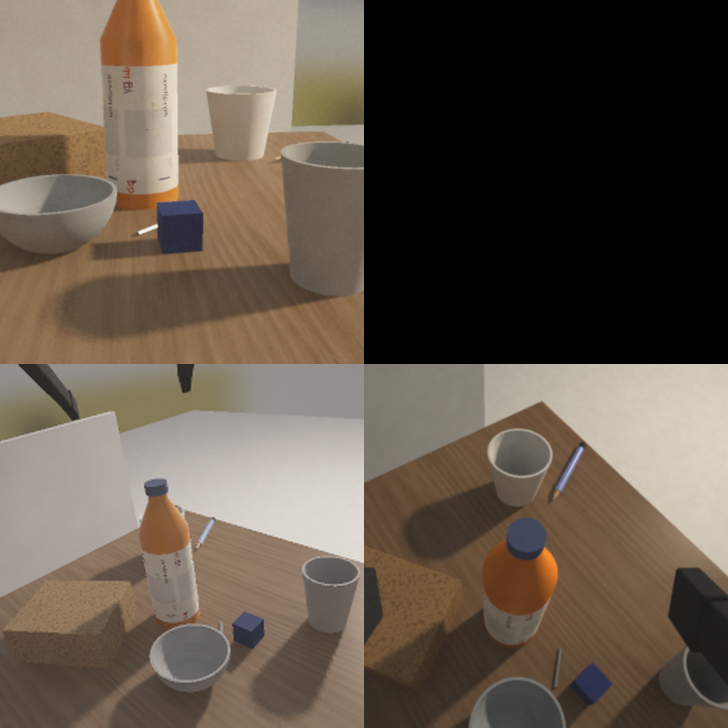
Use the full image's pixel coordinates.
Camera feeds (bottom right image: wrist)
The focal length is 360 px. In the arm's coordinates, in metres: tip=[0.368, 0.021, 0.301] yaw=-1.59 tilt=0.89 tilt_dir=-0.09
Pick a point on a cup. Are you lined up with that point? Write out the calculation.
Cup: at (702, 679)
Going straight down, the gripper lands at: (500, 696)
Offset right in the picture ≈ 0.239 m
Offset up in the picture ≈ 0.024 m
Picture right, in the arm's axes = (cos(yaw), sin(yaw)) = (cos(-1.59), sin(-1.59)) = (-0.019, -1.000)
Picture up, in the arm's axes = (-sin(yaw), cos(yaw)) = (1.000, -0.019)
Move = offset right × picture right + offset up × picture up = 0.239 × (-0.019, -1.000) + 0.024 × (1.000, -0.019) = (0.019, -0.239) m
Goal = tip + move = (0.368, 0.021) + (0.019, -0.239) = (0.387, -0.218) m
Distance to move = √(0.019² + (-0.239)²) = 0.240 m
Lined up (within 0.02 m)? 0.240 ≥ 0.02, so no
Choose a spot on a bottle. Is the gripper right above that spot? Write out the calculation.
Bottle: at (517, 584)
Going straight down, the gripper lands at: (500, 696)
Offset right in the picture ≈ 0.008 m
Offset up in the picture ≈ 0.069 m
Picture right, in the arm's axes = (cos(yaw), sin(yaw)) = (cos(-1.59), sin(-1.59)) = (-0.019, -1.000)
Picture up, in the arm's axes = (-sin(yaw), cos(yaw)) = (1.000, -0.019)
Move = offset right × picture right + offset up × picture up = 0.008 × (-0.019, -1.000) + 0.069 × (1.000, -0.019) = (0.069, -0.009) m
Goal = tip + move = (0.368, 0.021) + (0.069, -0.009) = (0.437, 0.012) m
Distance to move = √(0.069² + (-0.009)²) = 0.070 m
Lined up (within 0.02 m)? 0.070 ≥ 0.02, so no
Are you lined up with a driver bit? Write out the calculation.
Driver bit: at (558, 668)
Going straight down, the gripper lands at: (500, 696)
Offset right in the picture ≈ 0.068 m
Offset up in the picture ≈ 0.034 m
Picture right, in the arm's axes = (cos(yaw), sin(yaw)) = (cos(-1.59), sin(-1.59)) = (-0.019, -1.000)
Picture up, in the arm's axes = (-sin(yaw), cos(yaw)) = (1.000, -0.019)
Move = offset right × picture right + offset up × picture up = 0.068 × (-0.019, -1.000) + 0.034 × (1.000, -0.019) = (0.033, -0.069) m
Goal = tip + move = (0.368, 0.021) + (0.033, -0.069) = (0.401, -0.048) m
Distance to move = √(0.033² + (-0.069)²) = 0.076 m
Lined up (within 0.02 m)? 0.076 ≥ 0.02, so no
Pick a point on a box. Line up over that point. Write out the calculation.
Box: at (406, 614)
Going straight down, the gripper lands at: (500, 696)
Offset right in the picture ≈ -0.105 m
Offset up in the picture ≈ 0.077 m
Picture right, in the arm's axes = (cos(yaw), sin(yaw)) = (cos(-1.59), sin(-1.59)) = (-0.019, -1.000)
Picture up, in the arm's axes = (-sin(yaw), cos(yaw)) = (1.000, -0.019)
Move = offset right × picture right + offset up × picture up = -0.105 × (-0.019, -1.000) + 0.077 × (1.000, -0.019) = (0.079, 0.104) m
Goal = tip + move = (0.368, 0.021) + (0.079, 0.104) = (0.447, 0.125) m
Distance to move = √(0.079² + 0.104²) = 0.131 m
Lined up already (within 0.02 m)? 0.131 ≥ 0.02, so no
